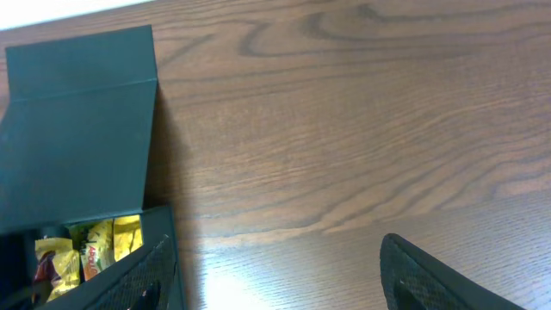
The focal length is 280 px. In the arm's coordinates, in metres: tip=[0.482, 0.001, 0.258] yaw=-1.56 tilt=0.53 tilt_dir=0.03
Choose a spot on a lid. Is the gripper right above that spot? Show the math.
Lid: pixel (75, 126)
Where the gripper would land: (276, 201)
Error right in the image ≈ -0.248 m
Error up in the image ≈ 0.092 m
Image right, in the arm's axes = (cos(yaw), sin(yaw)) = (cos(-1.56), sin(-1.56)) = (0.011, -1.000)
Image up, in the arm's axes = (-sin(yaw), cos(yaw)) = (1.000, 0.011)
Move = error right × image right + error up × image up = -0.248 × (0.011, -1.000) + 0.092 × (1.000, 0.011) = (0.089, 0.249) m
New position = tip + move = (0.482, 0.001) + (0.089, 0.249) = (0.571, 0.250) m
Distance to move = √(0.089² + 0.249²) = 0.264 m
Lined up (within 0.02 m)? 0.264 ≥ 0.02, so no
